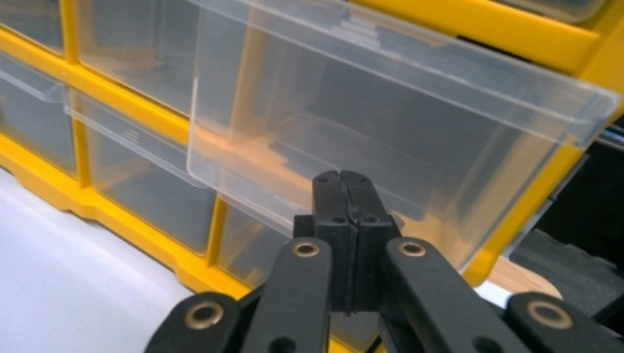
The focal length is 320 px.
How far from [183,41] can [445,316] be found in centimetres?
16.6

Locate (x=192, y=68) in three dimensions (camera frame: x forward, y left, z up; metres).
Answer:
(0.163, 0.061, 0.055)

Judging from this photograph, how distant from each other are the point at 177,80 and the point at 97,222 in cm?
15.3

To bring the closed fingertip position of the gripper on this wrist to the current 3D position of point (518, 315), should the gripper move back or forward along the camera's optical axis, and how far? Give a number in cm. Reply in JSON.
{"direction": "back", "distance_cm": 5.7}

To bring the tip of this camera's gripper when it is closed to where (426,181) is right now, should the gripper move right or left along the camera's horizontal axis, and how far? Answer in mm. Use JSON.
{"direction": "right", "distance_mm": 39}

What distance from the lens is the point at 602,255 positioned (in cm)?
156.5

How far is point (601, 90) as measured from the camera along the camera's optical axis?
94mm

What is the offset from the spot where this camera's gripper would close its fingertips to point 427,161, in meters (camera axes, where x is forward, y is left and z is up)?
(0.019, -0.039, 0.013)

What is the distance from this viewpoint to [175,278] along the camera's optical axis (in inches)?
9.00

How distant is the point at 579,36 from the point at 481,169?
0.050 meters

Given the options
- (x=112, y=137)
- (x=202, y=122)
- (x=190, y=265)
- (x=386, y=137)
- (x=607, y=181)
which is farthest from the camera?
(x=607, y=181)

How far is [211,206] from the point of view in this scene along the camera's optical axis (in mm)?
194

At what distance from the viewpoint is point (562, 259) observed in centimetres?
157.8

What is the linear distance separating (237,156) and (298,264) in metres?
0.110

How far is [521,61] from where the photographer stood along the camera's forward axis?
4.12 inches

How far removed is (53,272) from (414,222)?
227mm

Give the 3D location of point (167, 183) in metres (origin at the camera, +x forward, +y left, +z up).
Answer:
(0.203, 0.092, -0.004)

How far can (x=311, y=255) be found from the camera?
0.070 metres

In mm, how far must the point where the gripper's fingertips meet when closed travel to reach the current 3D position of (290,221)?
51

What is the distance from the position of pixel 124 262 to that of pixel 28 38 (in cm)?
15.8

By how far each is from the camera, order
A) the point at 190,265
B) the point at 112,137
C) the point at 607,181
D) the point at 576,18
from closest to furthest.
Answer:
the point at 576,18, the point at 112,137, the point at 190,265, the point at 607,181

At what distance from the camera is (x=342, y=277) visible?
3.22 inches

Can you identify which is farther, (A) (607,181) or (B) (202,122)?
(A) (607,181)

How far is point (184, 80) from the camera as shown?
0.553 ft

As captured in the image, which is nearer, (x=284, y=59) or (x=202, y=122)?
(x=284, y=59)

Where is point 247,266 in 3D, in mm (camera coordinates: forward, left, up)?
(203, 40, -57)

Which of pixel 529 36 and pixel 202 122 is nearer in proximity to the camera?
pixel 529 36
